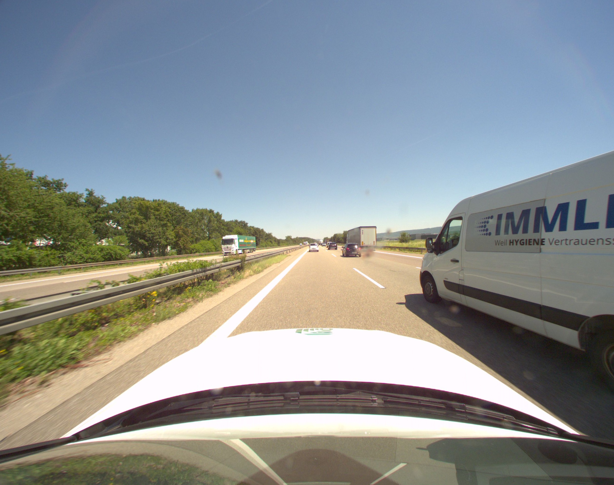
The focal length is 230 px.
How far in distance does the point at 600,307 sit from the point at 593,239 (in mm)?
678

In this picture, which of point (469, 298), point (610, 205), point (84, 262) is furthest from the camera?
point (84, 262)

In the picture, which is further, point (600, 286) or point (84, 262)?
point (84, 262)

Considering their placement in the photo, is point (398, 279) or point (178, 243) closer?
point (398, 279)

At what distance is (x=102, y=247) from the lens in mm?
27489

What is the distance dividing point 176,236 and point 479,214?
164 ft

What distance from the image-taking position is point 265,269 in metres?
13.7

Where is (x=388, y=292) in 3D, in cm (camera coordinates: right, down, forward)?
(229, 152, 685)

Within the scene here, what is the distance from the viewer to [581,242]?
96.9 inches

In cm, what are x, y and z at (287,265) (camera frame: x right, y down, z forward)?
(-170, 166, 1620)

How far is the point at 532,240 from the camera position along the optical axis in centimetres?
302

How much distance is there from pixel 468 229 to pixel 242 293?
6.00 m

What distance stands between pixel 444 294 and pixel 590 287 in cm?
277

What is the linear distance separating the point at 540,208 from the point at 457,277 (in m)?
1.95

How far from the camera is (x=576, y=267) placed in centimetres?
249

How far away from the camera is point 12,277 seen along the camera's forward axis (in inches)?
737

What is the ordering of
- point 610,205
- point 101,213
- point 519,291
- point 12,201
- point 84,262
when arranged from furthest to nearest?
point 101,213 > point 84,262 > point 12,201 > point 519,291 > point 610,205

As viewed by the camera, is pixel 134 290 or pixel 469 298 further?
pixel 134 290

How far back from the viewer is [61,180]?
109ft

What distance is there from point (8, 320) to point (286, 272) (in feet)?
30.3

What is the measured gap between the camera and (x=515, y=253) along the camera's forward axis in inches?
129

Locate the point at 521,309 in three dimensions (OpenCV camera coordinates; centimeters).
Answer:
(289, 92, 316)

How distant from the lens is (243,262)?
1278 cm
